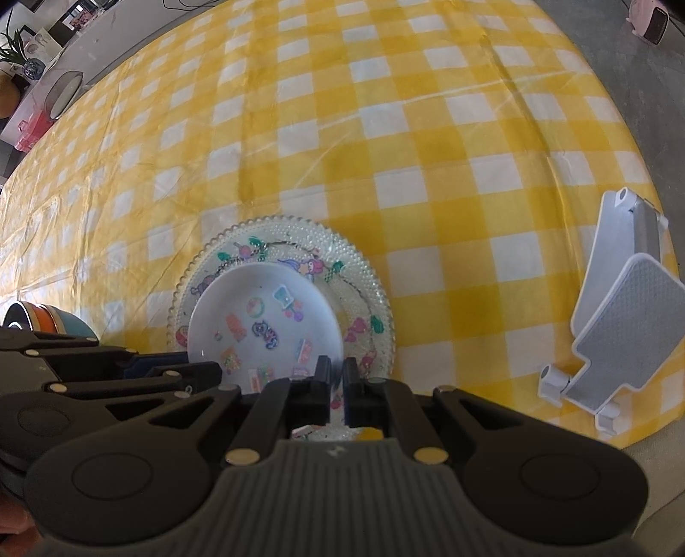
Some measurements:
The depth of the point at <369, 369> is 0.16 metres.
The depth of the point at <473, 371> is 0.17 metres.
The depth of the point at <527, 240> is 0.17 metres.
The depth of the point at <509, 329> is 0.16 metres.
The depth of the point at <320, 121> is 0.21 metres.
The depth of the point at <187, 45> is 0.29 metres.
